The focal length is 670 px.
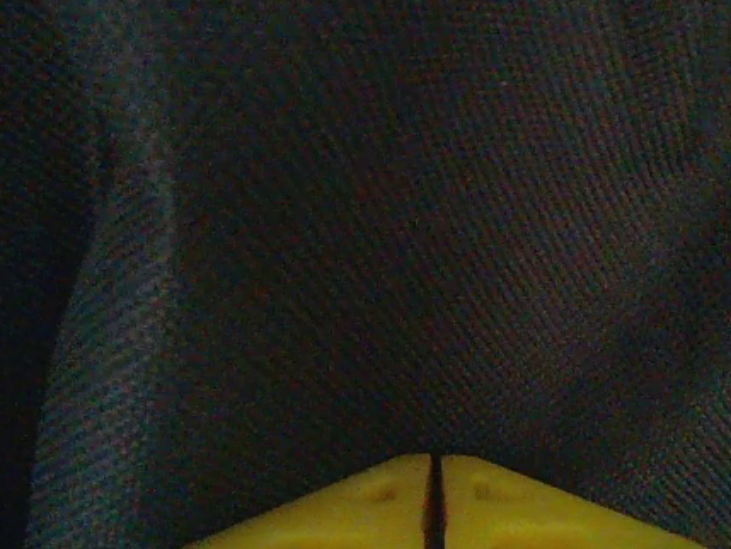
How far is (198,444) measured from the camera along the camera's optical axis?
8.3 centimetres

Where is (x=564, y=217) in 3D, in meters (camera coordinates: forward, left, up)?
(0.087, -0.026, 0.008)

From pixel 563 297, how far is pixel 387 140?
0.032 meters

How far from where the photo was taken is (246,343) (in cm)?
8.3

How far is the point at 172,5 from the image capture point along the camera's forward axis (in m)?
0.069

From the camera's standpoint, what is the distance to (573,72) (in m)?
0.082

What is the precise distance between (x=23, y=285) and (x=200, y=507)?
0.110 feet

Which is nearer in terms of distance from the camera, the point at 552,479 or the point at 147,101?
the point at 147,101

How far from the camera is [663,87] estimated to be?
8.3cm

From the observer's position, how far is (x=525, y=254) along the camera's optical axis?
87 millimetres

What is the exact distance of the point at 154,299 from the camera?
0.076 metres

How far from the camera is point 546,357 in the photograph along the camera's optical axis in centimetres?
9.0

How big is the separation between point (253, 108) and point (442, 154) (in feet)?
0.078

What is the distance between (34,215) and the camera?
0.079 m

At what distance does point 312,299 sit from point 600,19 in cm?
5.0

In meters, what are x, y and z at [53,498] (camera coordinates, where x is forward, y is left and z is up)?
(0.081, 0.036, -0.026)

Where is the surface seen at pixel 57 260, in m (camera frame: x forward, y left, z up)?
(0.081, 0.036, 0.002)

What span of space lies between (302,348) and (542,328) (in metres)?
0.032

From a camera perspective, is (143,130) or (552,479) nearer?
(143,130)

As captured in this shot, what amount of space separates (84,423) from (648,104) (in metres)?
0.078
